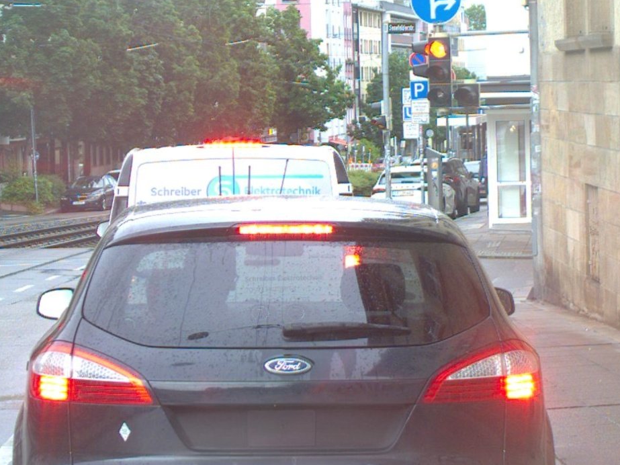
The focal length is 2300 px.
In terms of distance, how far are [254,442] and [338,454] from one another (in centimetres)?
26

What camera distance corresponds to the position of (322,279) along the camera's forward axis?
7.06 meters

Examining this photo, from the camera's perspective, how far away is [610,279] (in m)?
23.0

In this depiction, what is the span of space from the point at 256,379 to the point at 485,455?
0.73 m

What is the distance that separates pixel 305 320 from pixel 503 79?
120ft

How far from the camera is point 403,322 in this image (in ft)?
22.9

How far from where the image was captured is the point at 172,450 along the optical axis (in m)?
6.96

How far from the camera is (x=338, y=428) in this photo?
6.99 metres

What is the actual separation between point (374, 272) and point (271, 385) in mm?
468

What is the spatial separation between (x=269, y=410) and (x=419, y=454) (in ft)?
1.58

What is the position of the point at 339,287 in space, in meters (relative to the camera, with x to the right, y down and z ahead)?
(0.09, 0.17, 7.03)

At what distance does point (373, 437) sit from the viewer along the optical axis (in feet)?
22.9

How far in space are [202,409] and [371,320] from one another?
576mm

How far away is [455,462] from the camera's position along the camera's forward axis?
699 centimetres

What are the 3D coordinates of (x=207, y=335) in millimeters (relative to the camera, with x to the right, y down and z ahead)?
(-309, 309, 6942)

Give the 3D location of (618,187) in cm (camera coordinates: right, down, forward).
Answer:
(294, -43, 2196)

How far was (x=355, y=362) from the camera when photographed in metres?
6.97

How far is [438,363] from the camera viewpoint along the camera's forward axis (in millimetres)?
7034
